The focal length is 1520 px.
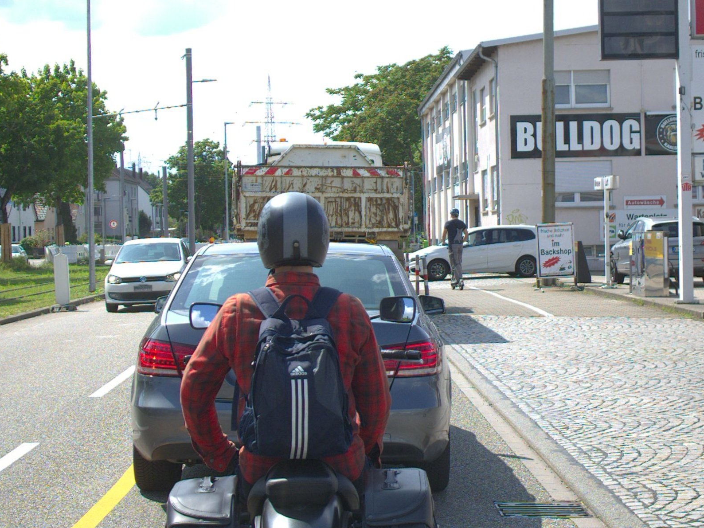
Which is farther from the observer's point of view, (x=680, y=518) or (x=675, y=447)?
(x=675, y=447)

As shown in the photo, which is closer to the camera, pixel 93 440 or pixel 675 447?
pixel 675 447

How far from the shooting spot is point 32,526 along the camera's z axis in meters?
8.05

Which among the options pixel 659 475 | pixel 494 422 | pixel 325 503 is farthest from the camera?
pixel 494 422

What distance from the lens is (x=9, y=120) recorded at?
62.5 meters

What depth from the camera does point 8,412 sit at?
43.3 feet

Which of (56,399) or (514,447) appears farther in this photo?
(56,399)

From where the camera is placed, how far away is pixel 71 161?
7488cm

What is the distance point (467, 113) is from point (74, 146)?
1990cm

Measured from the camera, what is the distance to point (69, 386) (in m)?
15.1

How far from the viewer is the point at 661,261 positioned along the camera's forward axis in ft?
92.8

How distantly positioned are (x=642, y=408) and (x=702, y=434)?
5.75 ft

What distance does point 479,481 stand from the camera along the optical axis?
31.2 ft

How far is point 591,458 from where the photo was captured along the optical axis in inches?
401

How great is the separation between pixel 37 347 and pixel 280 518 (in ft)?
52.9

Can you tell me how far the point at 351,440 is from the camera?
4620 mm

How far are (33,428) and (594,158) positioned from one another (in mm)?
39153

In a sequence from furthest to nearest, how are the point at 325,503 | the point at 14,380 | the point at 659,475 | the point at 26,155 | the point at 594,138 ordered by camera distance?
the point at 26,155 > the point at 594,138 > the point at 14,380 > the point at 659,475 > the point at 325,503

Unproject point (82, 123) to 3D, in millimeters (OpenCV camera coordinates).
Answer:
(-13709, -7114, 77157)

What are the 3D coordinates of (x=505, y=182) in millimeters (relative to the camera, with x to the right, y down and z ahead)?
(5327, -2803, 52656)

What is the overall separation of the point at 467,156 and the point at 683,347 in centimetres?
5041

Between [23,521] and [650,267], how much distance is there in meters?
27.5

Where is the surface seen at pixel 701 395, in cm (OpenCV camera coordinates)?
(308, 115, 1340)
